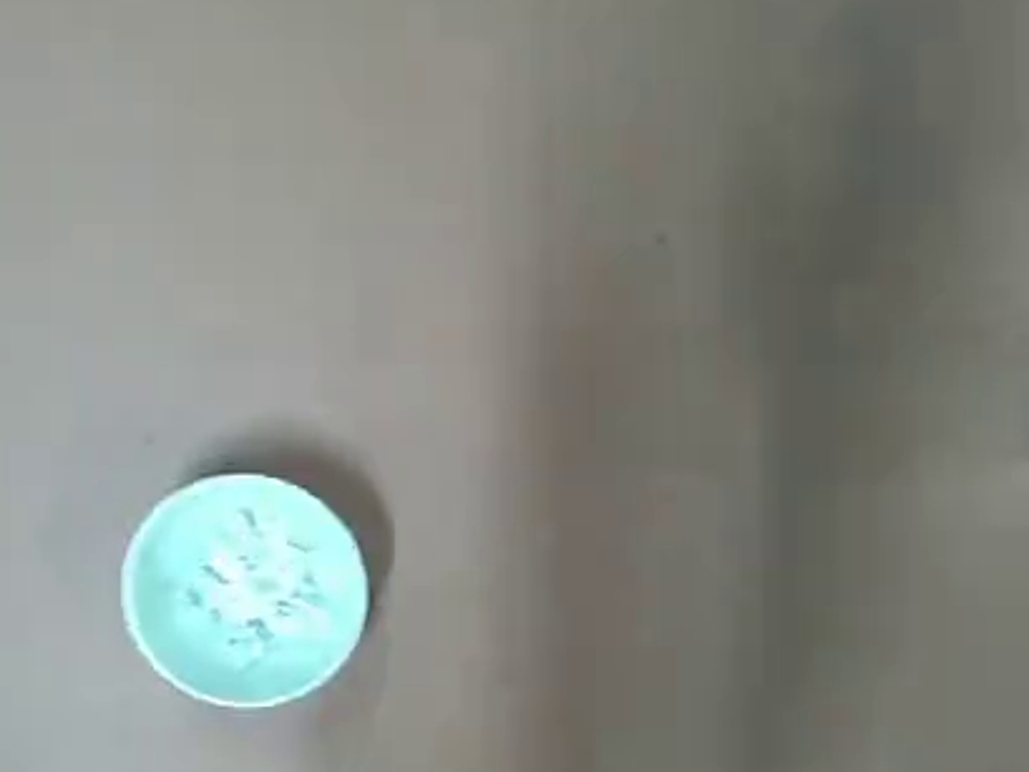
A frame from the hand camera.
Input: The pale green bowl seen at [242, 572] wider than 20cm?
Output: no
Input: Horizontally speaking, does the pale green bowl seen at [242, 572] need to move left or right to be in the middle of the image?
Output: right
